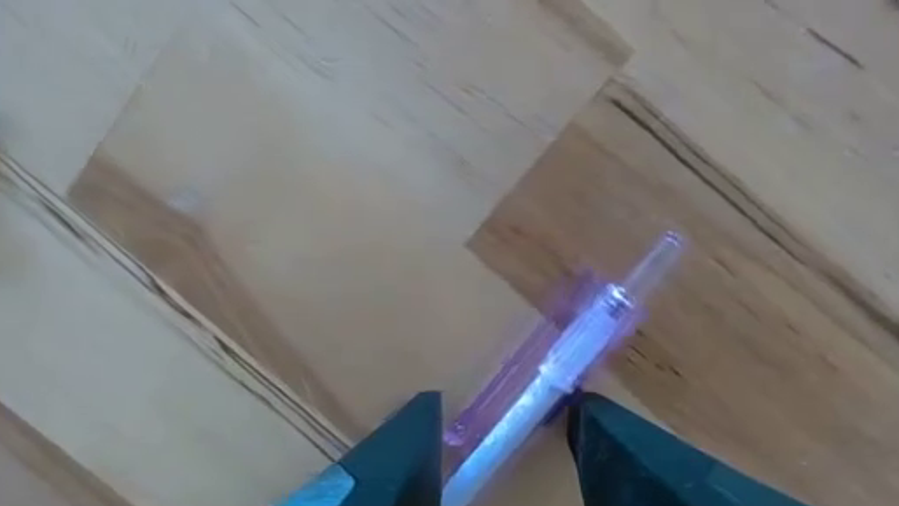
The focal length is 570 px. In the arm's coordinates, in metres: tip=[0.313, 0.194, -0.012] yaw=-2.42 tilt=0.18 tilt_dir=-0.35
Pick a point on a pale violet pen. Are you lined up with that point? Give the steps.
Pale violet pen: pixel (544, 370)
Where the gripper would land: (518, 412)
Offset right in the image ≈ 0.004 m
Offset up in the image ≈ 0.012 m
Image right, in the arm's axes = (cos(yaw), sin(yaw)) = (cos(-2.42), sin(-2.42)) = (-0.751, -0.661)
Image up, in the arm's axes = (-sin(yaw), cos(yaw)) = (0.661, -0.751)
Move = offset right * image right + offset up * image up = 0.004 * (-0.751, -0.661) + 0.012 * (0.661, -0.751) = (0.005, -0.012) m
New position = tip + move = (0.313, 0.194) + (0.005, -0.012) = (0.318, 0.182) m
Length of the move = sqrt(0.005^2 + (-0.012)^2) = 0.013 m
Lined up (within 0.02 m)? 0.013 < 0.02, so yes
